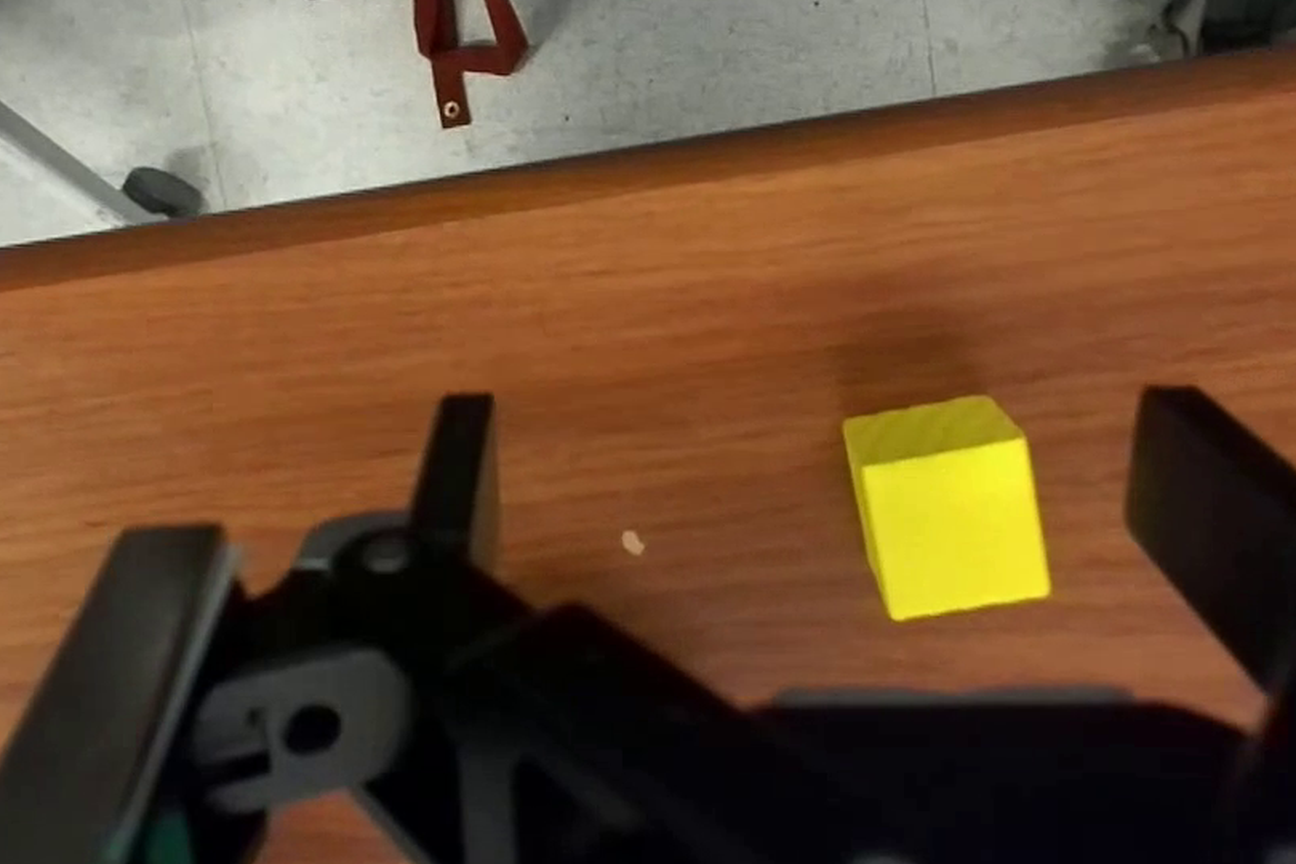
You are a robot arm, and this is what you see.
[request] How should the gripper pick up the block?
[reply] Center the jaws, then close gently on opposite sides
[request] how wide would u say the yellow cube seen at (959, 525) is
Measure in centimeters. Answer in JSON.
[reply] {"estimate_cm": 3.1}
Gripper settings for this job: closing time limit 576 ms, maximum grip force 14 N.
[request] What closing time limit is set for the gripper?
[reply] 576 ms
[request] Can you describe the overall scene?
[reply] A dark gripper is held open above a wood-grain tabletop with a small block on it. Beyond the table's edge is a pale floor, where a dark red strap-like item can be seen.
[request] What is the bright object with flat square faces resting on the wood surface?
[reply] A yellow cube
